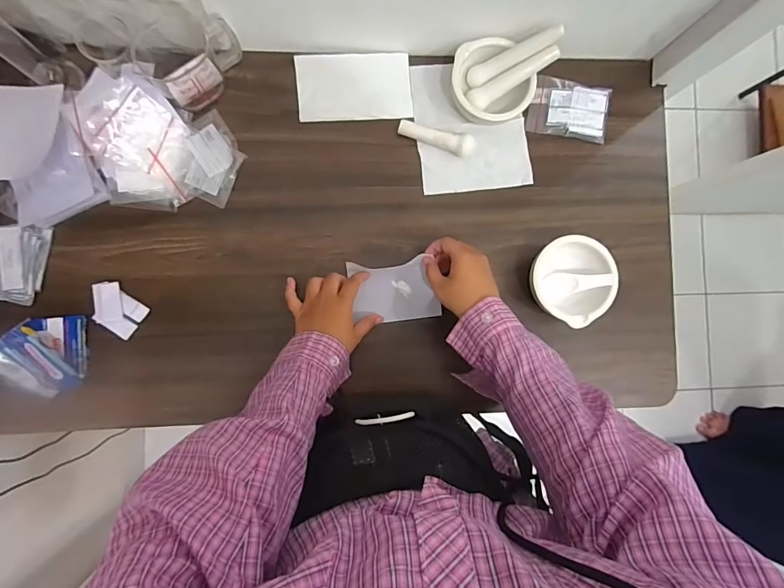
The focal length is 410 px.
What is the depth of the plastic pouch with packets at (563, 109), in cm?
52.3
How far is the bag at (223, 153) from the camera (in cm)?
48.6
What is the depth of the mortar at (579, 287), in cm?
49.5
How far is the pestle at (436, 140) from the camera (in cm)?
50.3
